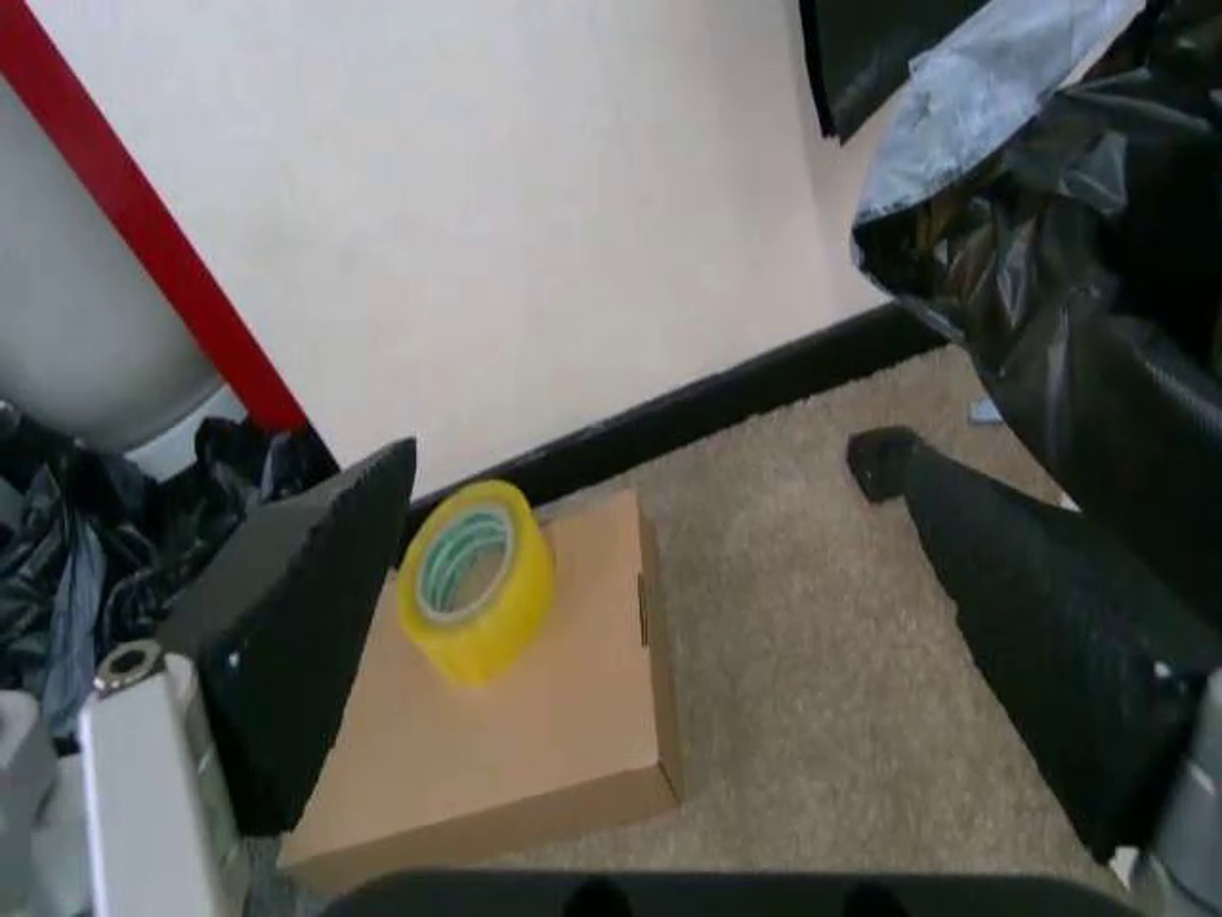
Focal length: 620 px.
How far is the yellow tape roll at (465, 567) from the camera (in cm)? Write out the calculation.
Physical size: about 12.2 cm
Edges: (424, 526), (533, 636)
Size in the image = sqrt((533 - 424)^2 + (636 - 526)^2) = 155 px
Depth = focal length * physical size / size in the image = 620 * 12.2 / 155 = 48.8 cm
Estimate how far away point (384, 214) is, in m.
0.473
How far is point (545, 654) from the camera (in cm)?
46.7
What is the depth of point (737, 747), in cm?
44.2
